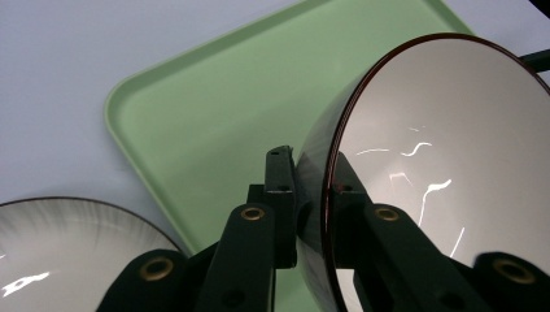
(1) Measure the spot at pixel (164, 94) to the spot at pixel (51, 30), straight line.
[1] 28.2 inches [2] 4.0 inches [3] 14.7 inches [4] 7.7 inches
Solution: 2
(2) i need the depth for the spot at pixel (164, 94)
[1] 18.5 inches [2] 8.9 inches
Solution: 2
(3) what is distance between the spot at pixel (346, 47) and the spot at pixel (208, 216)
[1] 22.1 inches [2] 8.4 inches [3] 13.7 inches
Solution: 2
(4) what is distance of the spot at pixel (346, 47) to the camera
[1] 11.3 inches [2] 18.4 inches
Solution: 1
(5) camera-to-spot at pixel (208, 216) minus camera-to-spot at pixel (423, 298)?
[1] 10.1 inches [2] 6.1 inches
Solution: 2
